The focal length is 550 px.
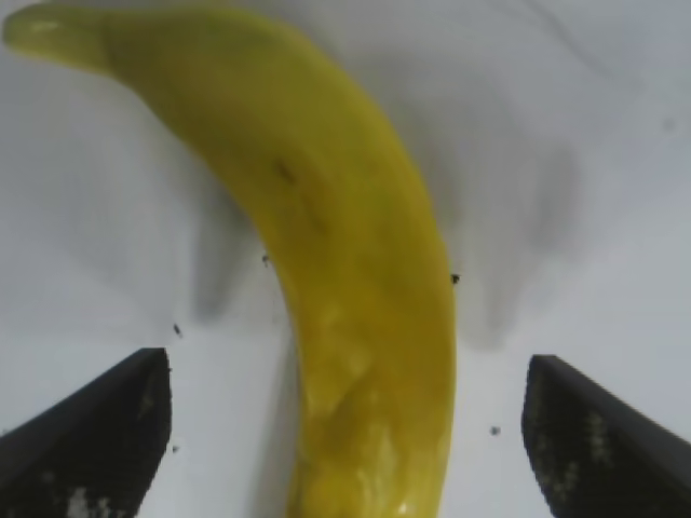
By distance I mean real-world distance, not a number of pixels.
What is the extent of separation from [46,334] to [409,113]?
0.346 feet

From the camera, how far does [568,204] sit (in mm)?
143

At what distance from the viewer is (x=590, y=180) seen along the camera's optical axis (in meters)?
0.14

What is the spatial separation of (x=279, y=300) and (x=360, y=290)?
0.124 feet

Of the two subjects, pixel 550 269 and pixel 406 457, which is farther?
pixel 550 269

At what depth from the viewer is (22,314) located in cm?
13.8

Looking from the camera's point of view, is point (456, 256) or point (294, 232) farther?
point (456, 256)

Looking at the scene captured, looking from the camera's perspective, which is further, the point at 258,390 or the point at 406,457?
the point at 258,390

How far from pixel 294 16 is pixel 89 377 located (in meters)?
0.10

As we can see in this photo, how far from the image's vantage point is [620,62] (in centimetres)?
13.8

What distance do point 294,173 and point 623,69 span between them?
0.292ft

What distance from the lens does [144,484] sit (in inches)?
4.27

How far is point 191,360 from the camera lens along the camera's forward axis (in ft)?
0.47

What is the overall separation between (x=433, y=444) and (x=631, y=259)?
0.07m

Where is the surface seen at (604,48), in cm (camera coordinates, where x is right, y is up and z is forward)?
(6.2, 4.9, 13.7)

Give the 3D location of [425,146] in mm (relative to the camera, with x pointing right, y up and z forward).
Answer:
(19, 25, 137)

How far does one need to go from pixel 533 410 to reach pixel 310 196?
0.213 ft

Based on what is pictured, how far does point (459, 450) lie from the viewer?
15.3 cm

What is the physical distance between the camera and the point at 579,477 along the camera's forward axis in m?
0.10

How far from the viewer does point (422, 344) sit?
11.6cm

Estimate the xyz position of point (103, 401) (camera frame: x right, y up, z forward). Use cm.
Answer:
(-4.1, -2.6, 9.3)
